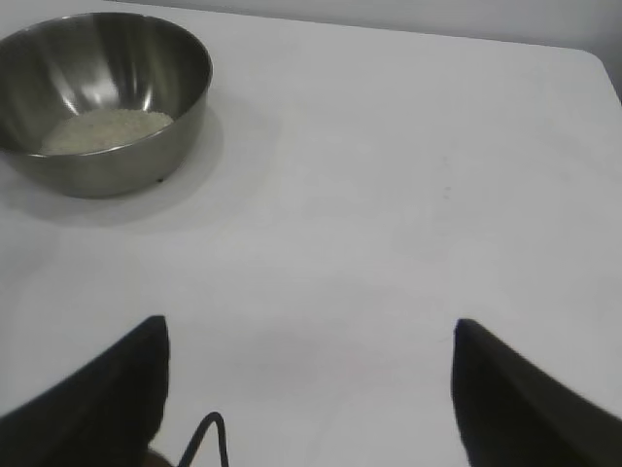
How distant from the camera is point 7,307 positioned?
0.34 meters

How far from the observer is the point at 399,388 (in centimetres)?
32.0

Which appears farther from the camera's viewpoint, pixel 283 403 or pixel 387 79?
pixel 387 79

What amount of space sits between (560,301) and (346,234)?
0.17 metres

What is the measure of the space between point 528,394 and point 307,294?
27.8 centimetres

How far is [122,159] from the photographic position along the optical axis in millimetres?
359

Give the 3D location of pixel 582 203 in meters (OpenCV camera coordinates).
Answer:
(0.232, -0.016, 0.436)

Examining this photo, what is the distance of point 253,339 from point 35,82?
302 millimetres

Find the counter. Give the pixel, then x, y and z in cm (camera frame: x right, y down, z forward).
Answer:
[389, 195], at (6.5, -2.4, 43.1)

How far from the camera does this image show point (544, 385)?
0.297 feet

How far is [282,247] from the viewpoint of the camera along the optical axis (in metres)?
0.39

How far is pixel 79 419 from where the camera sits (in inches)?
3.04

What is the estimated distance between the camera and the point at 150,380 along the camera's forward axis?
106 mm

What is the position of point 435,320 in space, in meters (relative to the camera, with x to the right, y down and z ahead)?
(0.086, 0.069, 0.353)

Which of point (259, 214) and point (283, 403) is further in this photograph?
point (259, 214)

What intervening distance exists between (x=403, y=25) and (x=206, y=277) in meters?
0.44

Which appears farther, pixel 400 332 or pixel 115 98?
pixel 115 98

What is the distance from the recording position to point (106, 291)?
355mm
